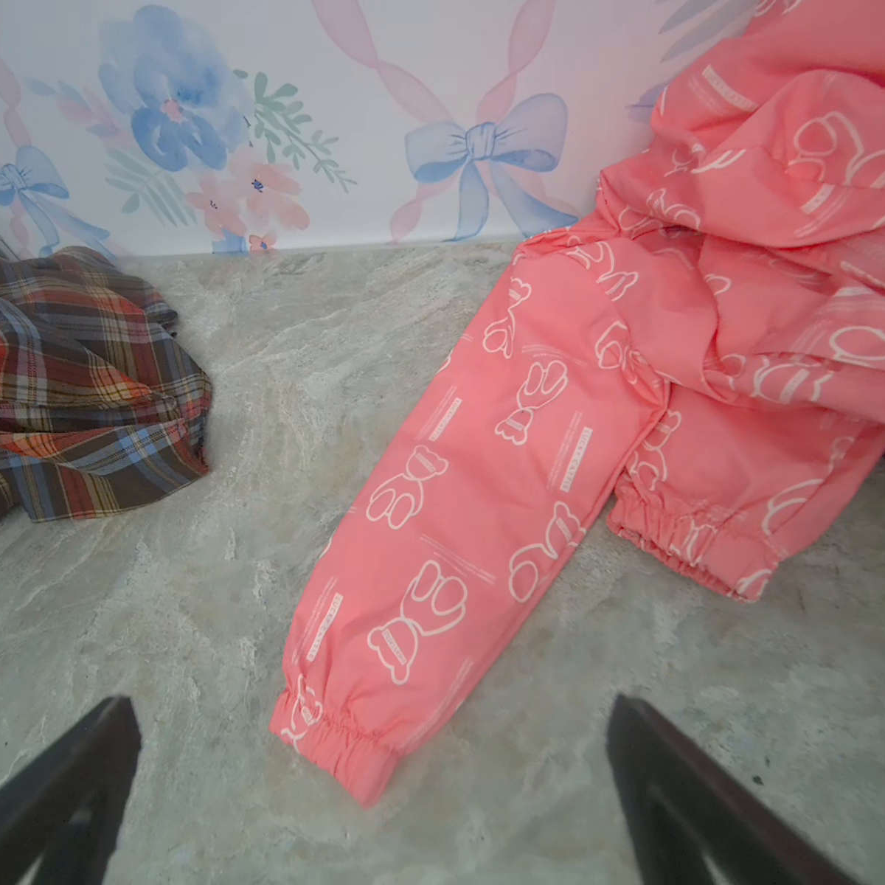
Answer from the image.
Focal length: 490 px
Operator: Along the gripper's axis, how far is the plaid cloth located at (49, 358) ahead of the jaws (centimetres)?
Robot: Roughly 30.9 centimetres ahead of the tips.
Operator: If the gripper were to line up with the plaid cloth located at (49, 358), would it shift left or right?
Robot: From what I can see, left.
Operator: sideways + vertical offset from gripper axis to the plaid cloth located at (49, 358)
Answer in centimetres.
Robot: Shift 24.4 centimetres left and 2.9 centimetres down.
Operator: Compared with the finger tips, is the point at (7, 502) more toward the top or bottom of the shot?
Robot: The point at (7, 502) is nearer the top of the shot than the finger tips.
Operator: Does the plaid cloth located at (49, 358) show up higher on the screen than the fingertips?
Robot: Yes.
